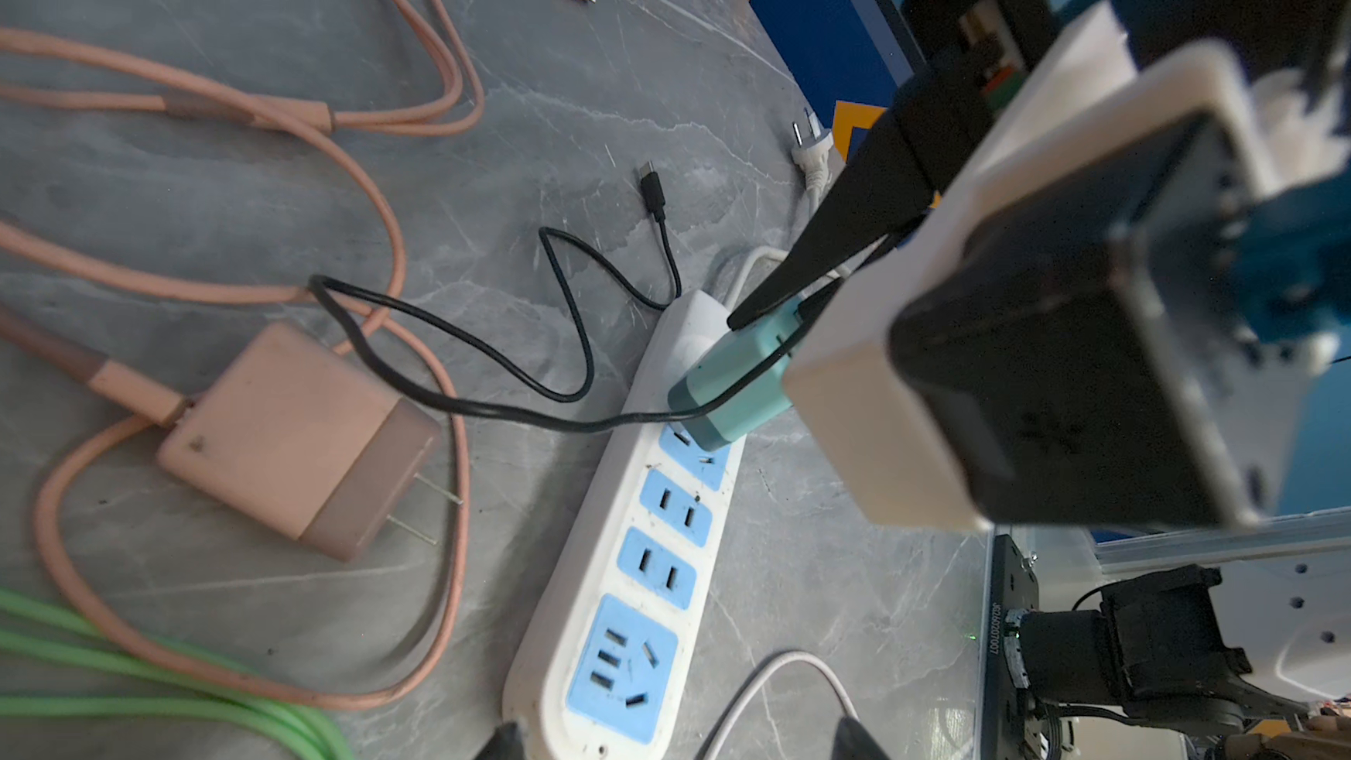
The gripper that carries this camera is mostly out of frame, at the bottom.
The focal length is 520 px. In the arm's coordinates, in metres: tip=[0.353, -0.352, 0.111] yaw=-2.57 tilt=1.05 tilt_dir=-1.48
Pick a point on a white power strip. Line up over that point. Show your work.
White power strip: at (594, 686)
Going straight down, the gripper lands at: (491, 724)
Gap right in the image ≈ 0.020 m
Gap up in the image ≈ 0.010 m
Image right, in the arm's axes = (cos(yaw), sin(yaw)) = (cos(-2.57), sin(-2.57)) = (-0.841, -0.541)
Image up, in the arm's axes = (-sin(yaw), cos(yaw)) = (0.541, -0.841)
Move = gap right * image right + gap up * image up = 0.020 * (-0.841, -0.541) + 0.010 * (0.541, -0.841) = (-0.011, -0.019) m
Goal = tip + move = (0.353, -0.352) + (-0.011, -0.019) = (0.342, -0.371) m
Distance to move = sqrt((-0.011)^2 + (-0.019)^2) = 0.022 m
Already lined up (within 0.02 m)? 0.022 >= 0.02, so no
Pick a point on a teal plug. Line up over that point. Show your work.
Teal plug: at (743, 347)
Going straight down, the gripper lands at: (491, 724)
Gap right in the image ≈ 0.032 m
Gap up in the image ≈ 0.100 m
Image right, in the arm's axes = (cos(yaw), sin(yaw)) = (cos(-2.57), sin(-2.57)) = (-0.841, -0.541)
Image up, in the arm's axes = (-sin(yaw), cos(yaw)) = (0.541, -0.841)
Move = gap right * image right + gap up * image up = 0.032 * (-0.841, -0.541) + 0.100 * (0.541, -0.841) = (0.027, -0.101) m
Goal = tip + move = (0.353, -0.352) + (0.027, -0.101) = (0.380, -0.453) m
Distance to move = sqrt(0.027^2 + (-0.101)^2) = 0.105 m
Already lined up (within 0.02 m)? 0.105 >= 0.02, so no
